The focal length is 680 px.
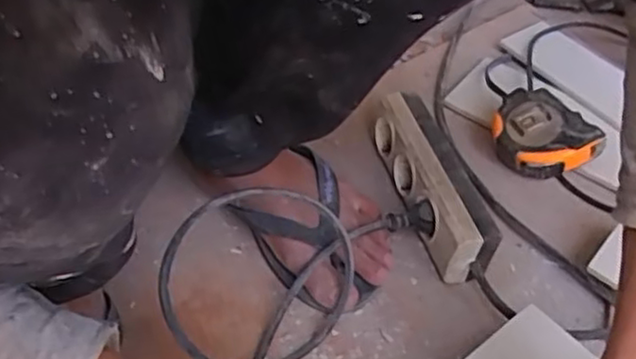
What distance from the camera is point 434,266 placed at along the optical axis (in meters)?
0.599

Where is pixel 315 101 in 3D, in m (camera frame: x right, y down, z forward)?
(-0.001, -0.049, 0.427)

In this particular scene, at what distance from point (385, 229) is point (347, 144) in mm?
148

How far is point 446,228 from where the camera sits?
0.562m

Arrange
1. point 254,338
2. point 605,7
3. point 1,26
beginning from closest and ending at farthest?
point 1,26, point 254,338, point 605,7

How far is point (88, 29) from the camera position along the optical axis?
14.8 centimetres

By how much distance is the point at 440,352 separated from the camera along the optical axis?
0.541m

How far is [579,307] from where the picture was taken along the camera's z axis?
0.580 meters

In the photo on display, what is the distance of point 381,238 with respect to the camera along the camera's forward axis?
58.2 cm

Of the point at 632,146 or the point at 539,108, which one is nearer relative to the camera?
the point at 632,146

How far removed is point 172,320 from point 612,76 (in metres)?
0.628

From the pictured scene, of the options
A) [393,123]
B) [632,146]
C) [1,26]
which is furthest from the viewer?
[393,123]

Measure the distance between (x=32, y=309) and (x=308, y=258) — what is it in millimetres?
248

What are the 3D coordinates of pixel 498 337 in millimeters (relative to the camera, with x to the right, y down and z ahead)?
(133, 117, 500)

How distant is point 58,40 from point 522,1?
869mm

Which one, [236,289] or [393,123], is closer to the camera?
[236,289]

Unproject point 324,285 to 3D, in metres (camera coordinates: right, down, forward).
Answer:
(0.005, 0.086, 0.547)

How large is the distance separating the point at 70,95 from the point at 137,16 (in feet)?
0.079

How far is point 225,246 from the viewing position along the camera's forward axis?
1.979 feet

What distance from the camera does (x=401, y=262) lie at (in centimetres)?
60.4

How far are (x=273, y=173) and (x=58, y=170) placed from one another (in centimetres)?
42.1

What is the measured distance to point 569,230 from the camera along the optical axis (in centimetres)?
65.1

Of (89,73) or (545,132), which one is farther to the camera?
(545,132)
